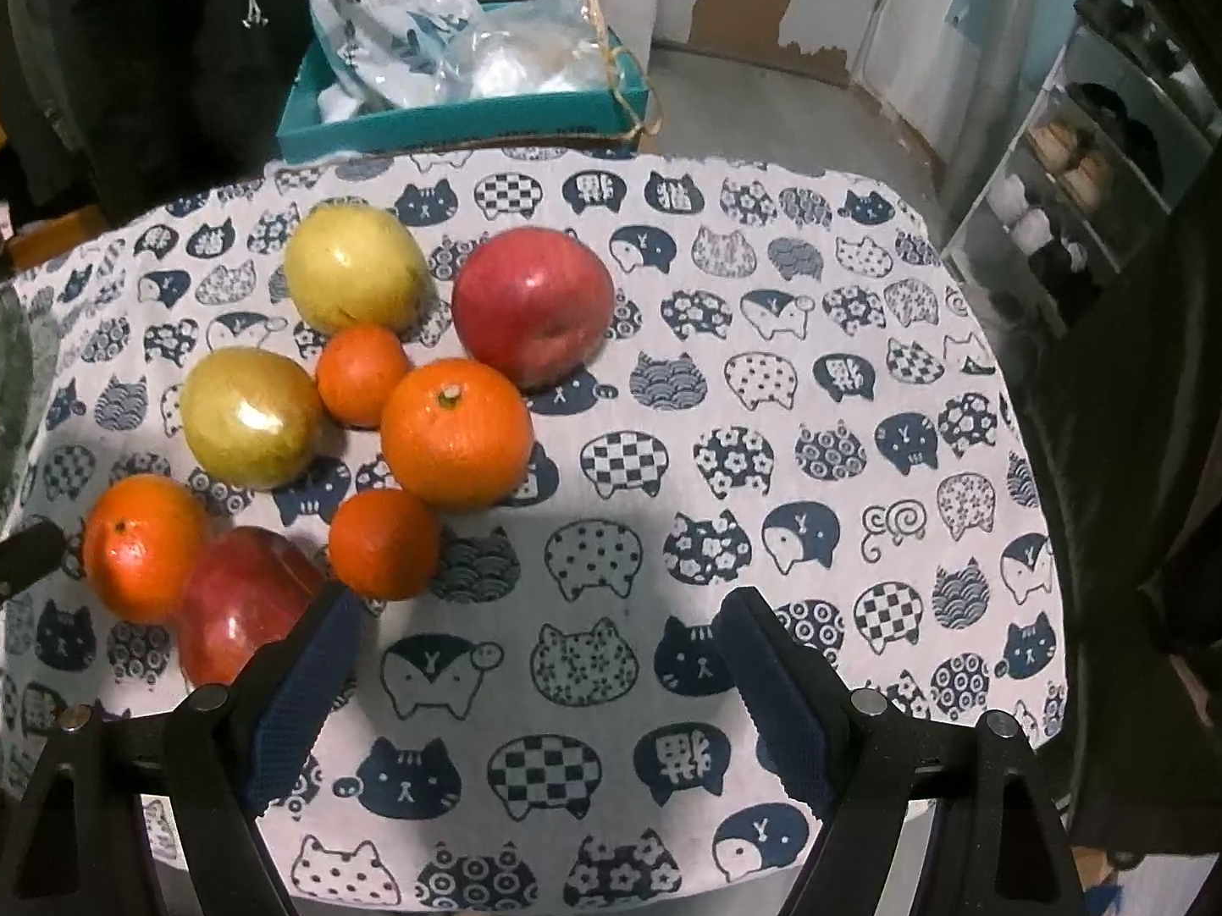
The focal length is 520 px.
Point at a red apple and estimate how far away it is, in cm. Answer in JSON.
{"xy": [531, 292], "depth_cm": 20.1}
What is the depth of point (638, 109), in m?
0.41
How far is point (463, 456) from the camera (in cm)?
19.2
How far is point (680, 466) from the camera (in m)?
0.24
